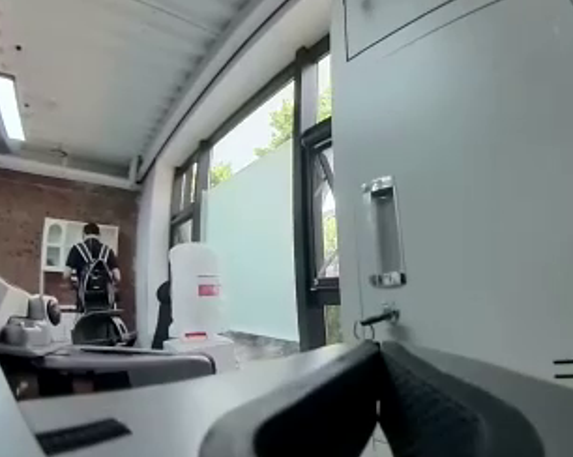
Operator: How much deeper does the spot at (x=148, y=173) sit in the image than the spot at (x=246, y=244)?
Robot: roughly 1.97 meters
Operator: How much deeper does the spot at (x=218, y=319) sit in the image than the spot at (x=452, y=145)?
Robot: roughly 1.26 meters
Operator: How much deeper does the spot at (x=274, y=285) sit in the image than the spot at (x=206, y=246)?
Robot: roughly 0.30 meters
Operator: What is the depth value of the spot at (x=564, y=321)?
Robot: roughly 0.12 meters
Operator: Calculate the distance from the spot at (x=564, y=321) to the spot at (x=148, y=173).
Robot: roughly 4.64 meters
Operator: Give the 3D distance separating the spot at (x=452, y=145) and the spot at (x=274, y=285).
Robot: roughly 1.68 meters
